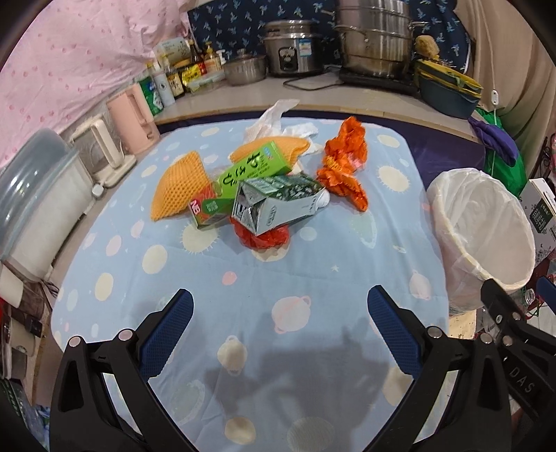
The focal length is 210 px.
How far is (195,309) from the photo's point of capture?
0.751 feet

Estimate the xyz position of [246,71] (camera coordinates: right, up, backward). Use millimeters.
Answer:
(-127, 608, -681)

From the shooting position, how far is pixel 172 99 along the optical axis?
0.75 m

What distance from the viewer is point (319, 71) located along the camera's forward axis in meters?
0.71

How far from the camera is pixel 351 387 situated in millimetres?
159

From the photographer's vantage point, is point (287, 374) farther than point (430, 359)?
Yes

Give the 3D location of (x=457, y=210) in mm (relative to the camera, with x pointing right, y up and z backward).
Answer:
(381, 33, -337)

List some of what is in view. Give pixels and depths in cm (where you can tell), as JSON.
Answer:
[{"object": "green box", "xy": [257, 167], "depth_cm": 25.1}, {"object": "blue planet-print cloth", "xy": [243, 313], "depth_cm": 22.3}, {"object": "small red-green box", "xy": [207, 209], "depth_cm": 28.1}, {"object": "grey-green milk carton", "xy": [278, 209], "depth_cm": 21.6}, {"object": "red bag", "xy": [264, 238]}, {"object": "plastic container", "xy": [35, 202]}]

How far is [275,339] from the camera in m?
0.20

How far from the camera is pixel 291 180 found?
25.0 cm

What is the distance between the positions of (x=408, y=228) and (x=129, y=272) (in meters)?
0.42

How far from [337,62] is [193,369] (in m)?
1.23

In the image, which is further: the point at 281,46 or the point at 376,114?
the point at 281,46

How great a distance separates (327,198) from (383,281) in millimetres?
136

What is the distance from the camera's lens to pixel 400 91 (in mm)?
526

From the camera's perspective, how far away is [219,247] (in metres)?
0.28

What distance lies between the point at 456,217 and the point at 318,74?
743mm

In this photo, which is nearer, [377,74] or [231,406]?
[231,406]
